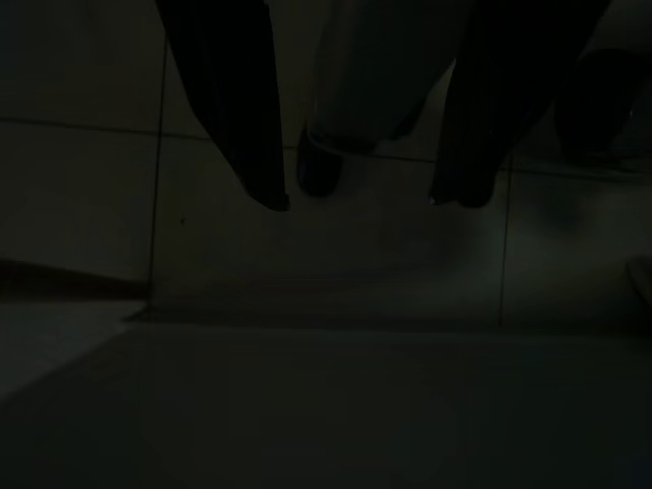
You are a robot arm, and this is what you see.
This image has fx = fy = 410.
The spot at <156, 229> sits 620 millimeters from the camera.
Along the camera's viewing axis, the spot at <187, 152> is 624 millimeters out.
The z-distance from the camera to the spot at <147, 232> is 617 millimeters.
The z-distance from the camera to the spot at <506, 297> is 698 millimeters.
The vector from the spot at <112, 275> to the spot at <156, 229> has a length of 95 millimeters.
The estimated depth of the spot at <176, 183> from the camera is 623 millimeters.
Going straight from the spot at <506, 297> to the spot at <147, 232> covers 604 millimeters.
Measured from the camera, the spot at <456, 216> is 680 millimeters away.
